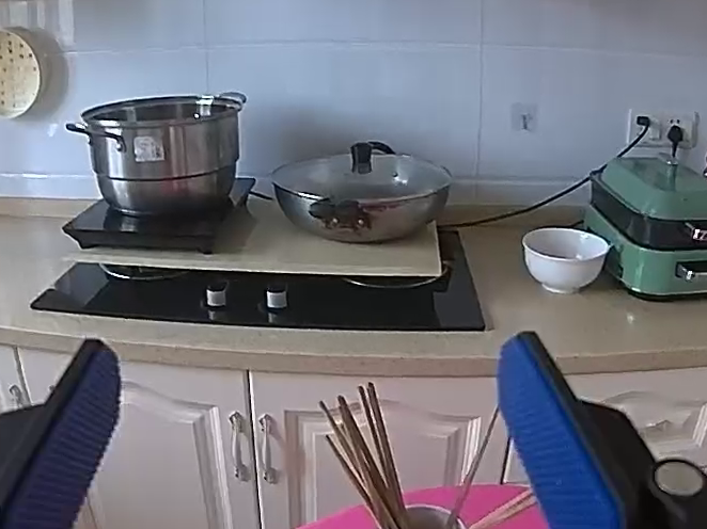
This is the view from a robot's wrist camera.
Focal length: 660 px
Prompt: If you wanted to hide one of these under the other, which would go on top, the white bowl located at x=563, y=260 or the steel pot located at x=168, y=159? Format: JSON
Response: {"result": "the steel pot"}

Prompt: To slide the steel pot located at x=168, y=159 to the horizontal centre of the photo, which way should it move, right or left? Format: JSON
Response: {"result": "right"}

Prompt: Should the robot plan a wider path for the white bowl located at x=563, y=260 than for the steel pot located at x=168, y=159? Format: JSON
Response: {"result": "no"}

